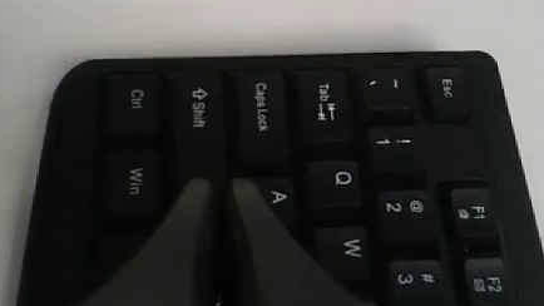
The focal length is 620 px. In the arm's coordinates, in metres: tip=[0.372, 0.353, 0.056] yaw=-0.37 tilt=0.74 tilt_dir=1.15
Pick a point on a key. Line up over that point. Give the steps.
Key: pixel (133, 103)
Spot straight below the gripper: (201, 282)
Gap right in the picture ≈ -0.022 m
Gap up in the picture ≈ 0.048 m
Picture right, in the arm's axes = (cos(yaw), sin(yaw)) = (cos(-0.37), sin(-0.37)) = (0.932, -0.362)
Picture up, in the arm's axes = (-sin(yaw), cos(yaw)) = (0.362, 0.932)
Move = gap right * picture right + gap up * picture up = -0.022 * (0.932, -0.362) + 0.048 * (0.362, 0.932) = (-0.003, 0.053) m
New position = tip + move = (0.372, 0.353) + (-0.003, 0.053) = (0.369, 0.406) m
Length of the move = sqrt((-0.003)^2 + 0.053^2) = 0.053 m
Lined up before the move (within 0.02 m)? 0.053 >= 0.02, so no
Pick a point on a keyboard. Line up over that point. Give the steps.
Keyboard: pixel (381, 156)
Spot straight below the gripper: (201, 282)
Gap right in the picture ≈ 0.050 m
Gap up in the picture ≈ 0.034 m
Picture right, in the arm's axes = (cos(yaw), sin(yaw)) = (cos(-0.37), sin(-0.37)) = (0.932, -0.362)
Picture up, in the arm's axes = (-sin(yaw), cos(yaw)) = (0.362, 0.932)
Move = gap right * picture right + gap up * picture up = 0.050 * (0.932, -0.362) + 0.034 * (0.362, 0.932) = (0.059, 0.014) m
New position = tip + move = (0.372, 0.353) + (0.059, 0.014) = (0.431, 0.367) m
Length of the move = sqrt(0.059^2 + 0.014^2) = 0.061 m
Lined up before the move (within 0.02 m)? 0.061 >= 0.02, so no
